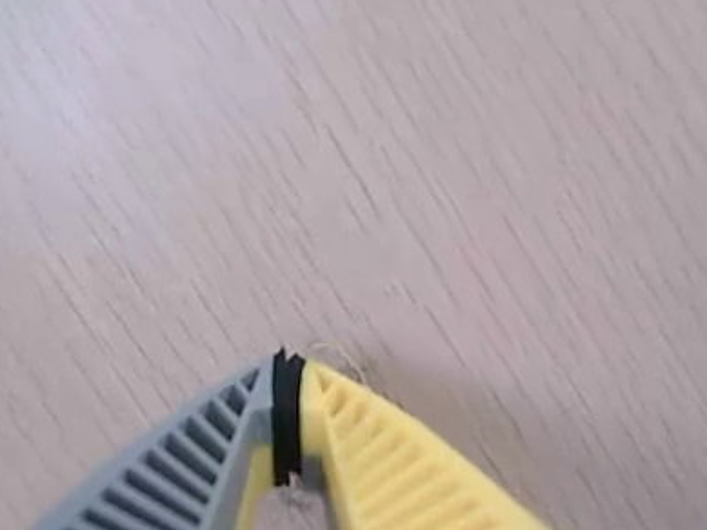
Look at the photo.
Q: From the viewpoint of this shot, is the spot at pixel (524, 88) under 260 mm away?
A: Yes.
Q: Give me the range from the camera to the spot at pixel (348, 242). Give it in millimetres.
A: Approx. 134 mm.
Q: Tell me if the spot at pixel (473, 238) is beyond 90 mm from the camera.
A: Yes.
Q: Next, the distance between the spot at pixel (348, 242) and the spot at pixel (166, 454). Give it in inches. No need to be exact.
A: Approx. 2 in.
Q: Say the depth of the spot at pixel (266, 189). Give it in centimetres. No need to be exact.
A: Approx. 13 cm.
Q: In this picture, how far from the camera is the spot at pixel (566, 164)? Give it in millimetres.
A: Approx. 128 mm.
